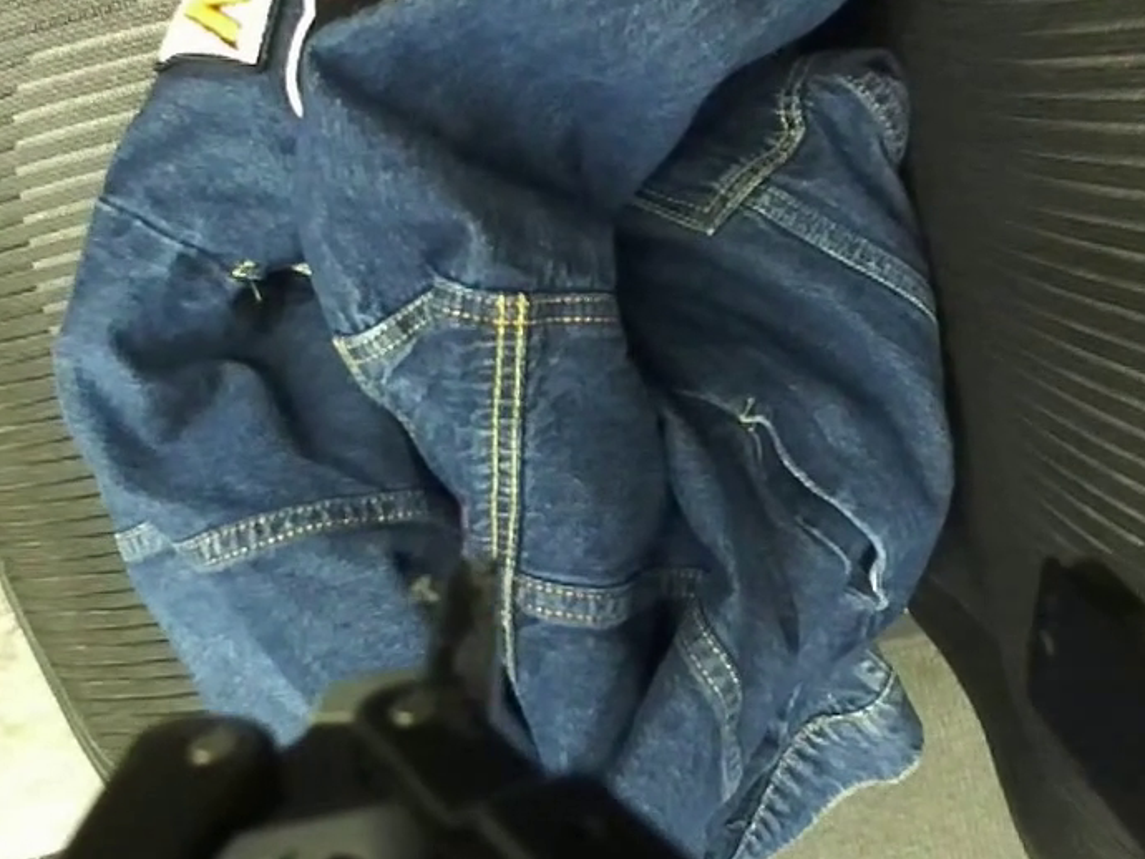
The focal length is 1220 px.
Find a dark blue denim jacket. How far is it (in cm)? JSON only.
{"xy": [495, 173], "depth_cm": 39.6}
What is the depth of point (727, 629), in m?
0.410
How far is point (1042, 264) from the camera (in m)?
0.399
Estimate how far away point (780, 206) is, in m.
0.463
